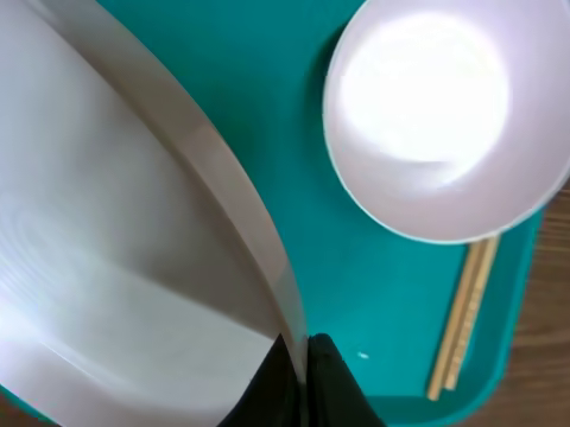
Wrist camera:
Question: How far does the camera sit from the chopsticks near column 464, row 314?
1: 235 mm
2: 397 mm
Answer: 1

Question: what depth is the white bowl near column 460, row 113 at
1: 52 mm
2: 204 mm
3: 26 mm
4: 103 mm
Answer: 2

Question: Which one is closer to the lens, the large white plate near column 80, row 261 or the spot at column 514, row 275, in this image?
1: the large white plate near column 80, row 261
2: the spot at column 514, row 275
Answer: 1

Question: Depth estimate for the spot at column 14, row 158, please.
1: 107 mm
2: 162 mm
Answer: 1

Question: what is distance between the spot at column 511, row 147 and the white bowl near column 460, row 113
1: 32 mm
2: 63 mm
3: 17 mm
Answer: 1

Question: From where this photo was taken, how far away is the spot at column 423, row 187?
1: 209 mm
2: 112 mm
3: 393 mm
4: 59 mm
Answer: 1

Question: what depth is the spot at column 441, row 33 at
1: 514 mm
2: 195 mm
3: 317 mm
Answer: 2

